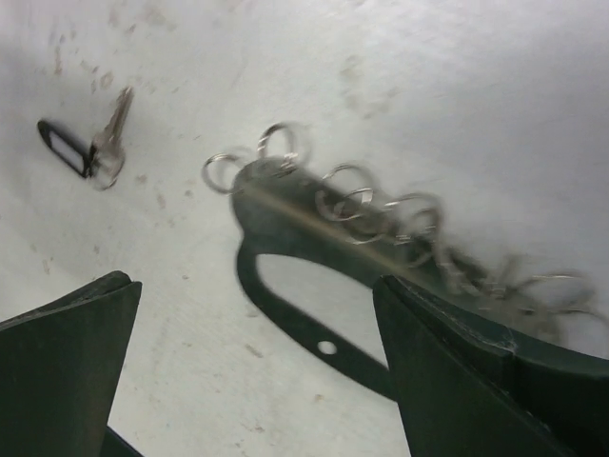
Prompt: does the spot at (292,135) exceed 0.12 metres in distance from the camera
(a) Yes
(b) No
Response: a

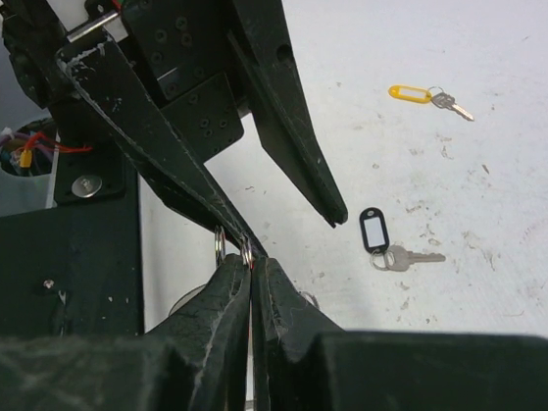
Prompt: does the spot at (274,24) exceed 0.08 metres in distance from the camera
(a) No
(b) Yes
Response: b

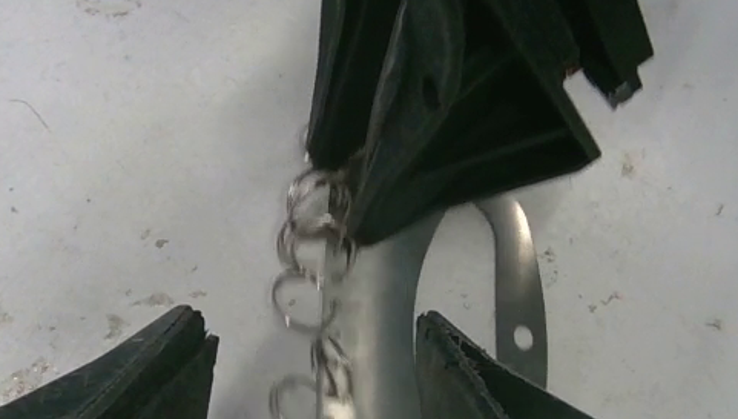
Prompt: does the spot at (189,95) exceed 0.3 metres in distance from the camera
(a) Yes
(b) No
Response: b

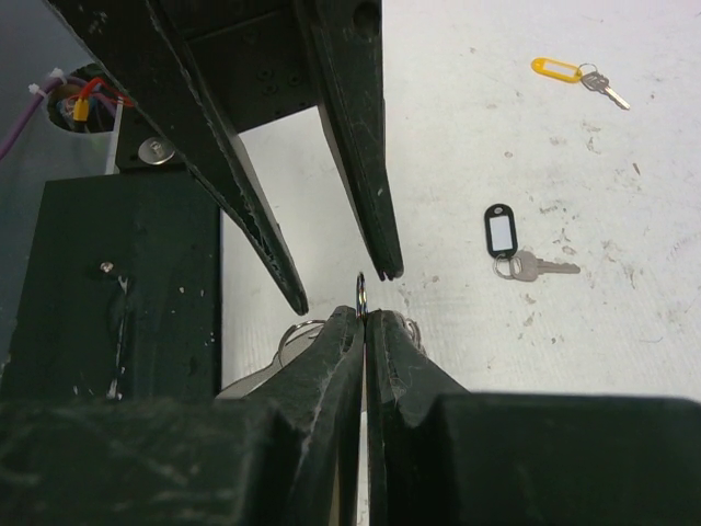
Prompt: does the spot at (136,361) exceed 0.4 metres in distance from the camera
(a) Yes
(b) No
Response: b

